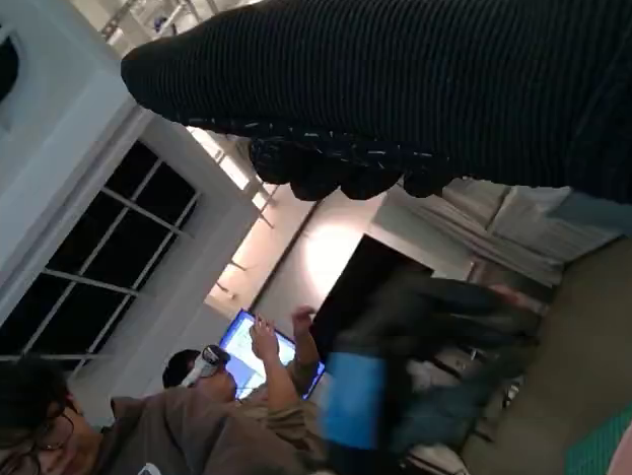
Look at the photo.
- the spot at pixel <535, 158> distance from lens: 6.1 centimetres
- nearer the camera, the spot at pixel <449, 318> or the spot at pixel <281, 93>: the spot at pixel <281, 93>
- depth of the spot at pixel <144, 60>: 8.1 centimetres
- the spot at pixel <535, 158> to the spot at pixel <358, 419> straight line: 13.5 centimetres
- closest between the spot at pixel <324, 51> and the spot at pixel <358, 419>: the spot at pixel <324, 51>
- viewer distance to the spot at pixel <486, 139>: 6.2 centimetres
